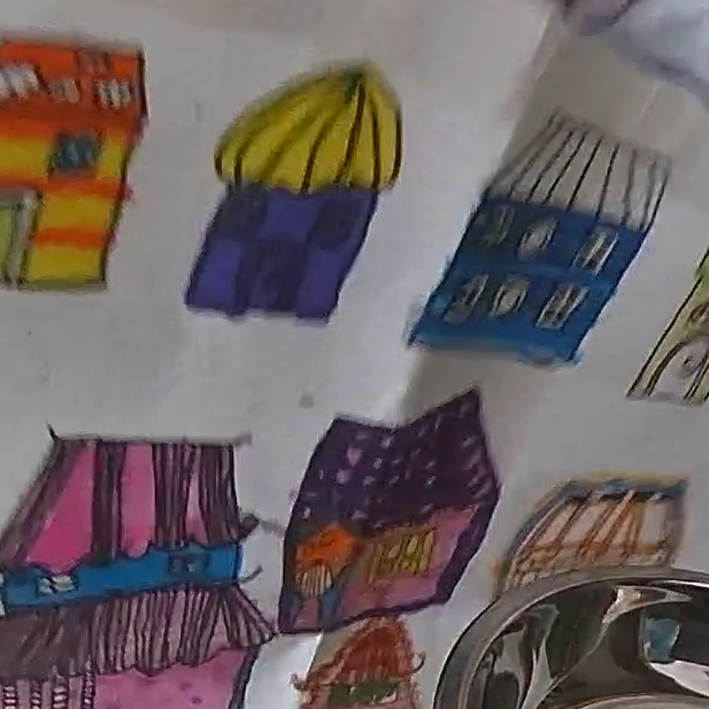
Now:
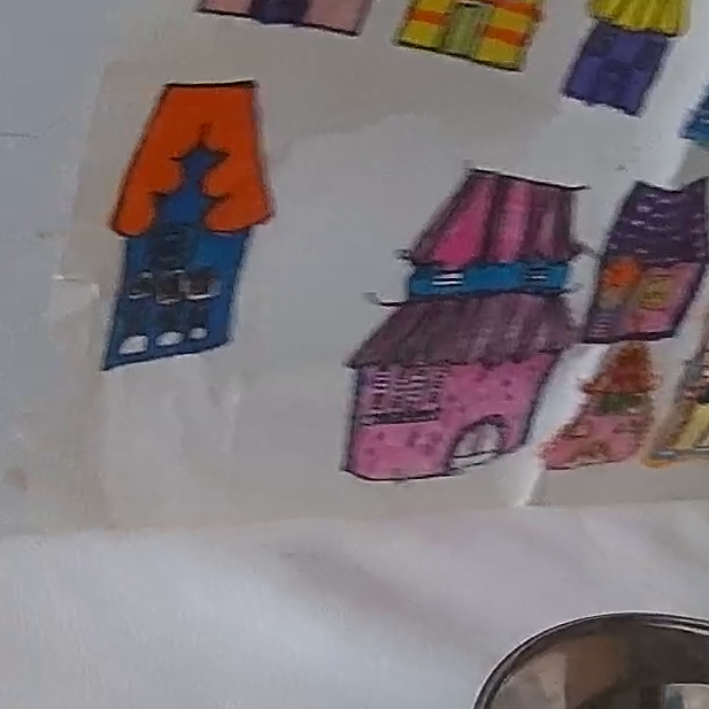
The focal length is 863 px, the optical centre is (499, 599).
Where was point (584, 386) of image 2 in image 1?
[299, 683]
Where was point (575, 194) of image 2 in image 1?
[229, 452]
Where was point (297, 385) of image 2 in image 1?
out of view
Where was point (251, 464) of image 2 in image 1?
out of view
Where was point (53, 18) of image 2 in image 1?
out of view
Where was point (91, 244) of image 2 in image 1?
out of view
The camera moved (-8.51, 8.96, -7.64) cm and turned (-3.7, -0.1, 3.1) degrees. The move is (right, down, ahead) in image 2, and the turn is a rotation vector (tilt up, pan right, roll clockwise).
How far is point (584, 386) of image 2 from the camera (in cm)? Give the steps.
Same point in image 1: (299, 683)
Lens distortion: small
Without the rotation = (299, 683) rotated by (3.7, 0.1, -3.1) degrees = (305, 638)
Parallax in x = 305 - 584 = -279 px
Pixels from centre = 305 - 499 = -194 px
Depth = (focal length · move right - pixels from centre · move ahead) / parallax = (863 · (-8.51) - (-194) · (-7.64)) / (-279) = (-7344.13 - 1482.16) / (-279) = -8826.29 / (-279) = 31.6 cm
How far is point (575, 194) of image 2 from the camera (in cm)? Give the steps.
Same point in image 1: (229, 452)
Lens distortion: too large to triangulate
Estimated depth ≈ 25.7 cm
